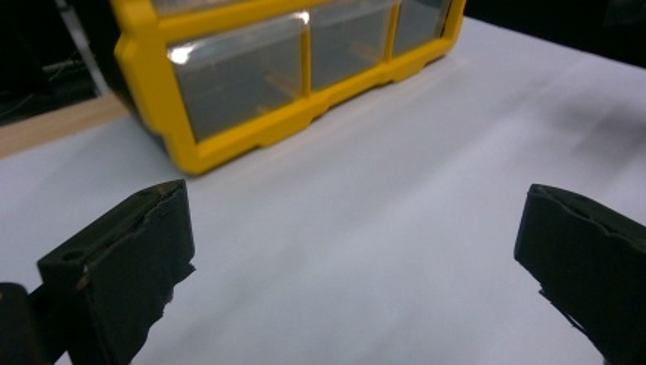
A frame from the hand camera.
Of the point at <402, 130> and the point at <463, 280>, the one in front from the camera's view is the point at <463, 280>.
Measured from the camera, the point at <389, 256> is 0.22 m away.
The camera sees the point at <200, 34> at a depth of 0.21 m.
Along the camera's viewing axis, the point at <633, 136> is 0.33 m out.
